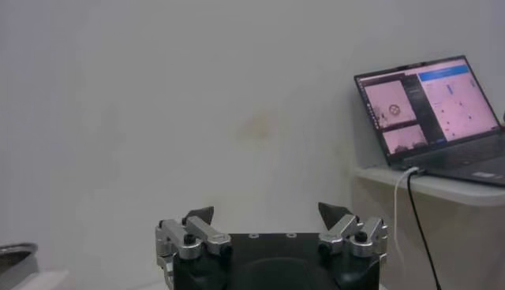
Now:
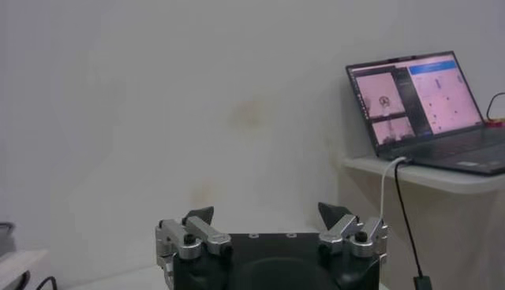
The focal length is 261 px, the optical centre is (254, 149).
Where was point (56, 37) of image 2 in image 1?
[73, 62]
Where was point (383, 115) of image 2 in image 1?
[393, 124]
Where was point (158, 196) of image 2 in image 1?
[172, 211]
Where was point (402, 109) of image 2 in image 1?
[413, 117]
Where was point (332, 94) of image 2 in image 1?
[341, 104]
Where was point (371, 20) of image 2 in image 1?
[378, 28]
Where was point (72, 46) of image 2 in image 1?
[87, 69]
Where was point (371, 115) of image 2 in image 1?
[381, 124]
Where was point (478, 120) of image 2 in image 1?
[494, 125]
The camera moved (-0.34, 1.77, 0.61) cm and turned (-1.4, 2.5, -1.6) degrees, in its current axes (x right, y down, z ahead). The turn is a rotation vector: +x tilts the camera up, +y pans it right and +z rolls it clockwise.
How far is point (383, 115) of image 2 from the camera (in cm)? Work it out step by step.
In image 1: (393, 124)
Lens distortion: small
With the camera's turn undone = (393, 124) rotated by (1.4, -2.5, 1.6) degrees = (380, 122)
Shift in y = 122 − 115 = 7 px, too small to triangulate
Depth by eye ≈ 68.0 cm
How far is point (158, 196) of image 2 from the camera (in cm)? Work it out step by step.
In image 1: (172, 211)
Lens distortion: small
With the camera's turn undone = (172, 211) rotated by (1.4, -2.5, 1.6) degrees = (158, 203)
Shift in y = 203 − 196 = 7 px, too small to triangulate
Depth by eye ≈ 62.8 cm
